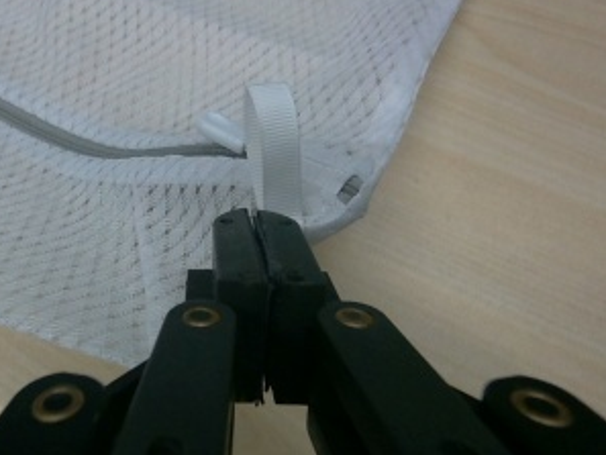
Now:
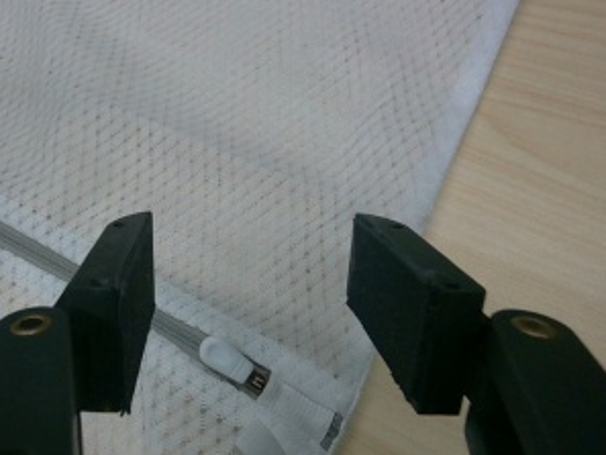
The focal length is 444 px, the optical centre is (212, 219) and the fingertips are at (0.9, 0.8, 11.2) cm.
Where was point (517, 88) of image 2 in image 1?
[504, 4]
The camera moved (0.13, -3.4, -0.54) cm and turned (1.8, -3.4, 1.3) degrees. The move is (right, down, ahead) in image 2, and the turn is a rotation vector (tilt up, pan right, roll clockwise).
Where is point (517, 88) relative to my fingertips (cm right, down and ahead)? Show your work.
Match in image 1: (504, 4)
Lens distortion: small
Without the rotation = (504, 4) rotated by (-1.8, 3.4, -1.3) degrees = (533, 5)
Disparity in y = 5 - 88 = -83 px
Pixels from centre = 5 - 219 = -214 px
Depth = (focal length * move down - pixels from centre * move ahead) / disparity = (444 * (-3.4) - (-214) * (-0.54)) / (-83) = (-1509.6 - 115.56) / (-83) = -1625.16 / (-83) = 19.6 cm
Right of the camera = (x - centre x) * depth / focal length = (517 - 212) * 19.6 / 444 = 13.5 cm
Down from the camera = (y - centre y) * depth / focal length = (88 - 219) * 19.6 / 444 = -5.8 cm
Offset = (right, down, depth) - fingertips = (13.5, -5.8, 19.6) - (0.9, 0.8, 11.2) = (12.6, -6.6, 8.4) cm
Would the fingertips close on that exact spot? no
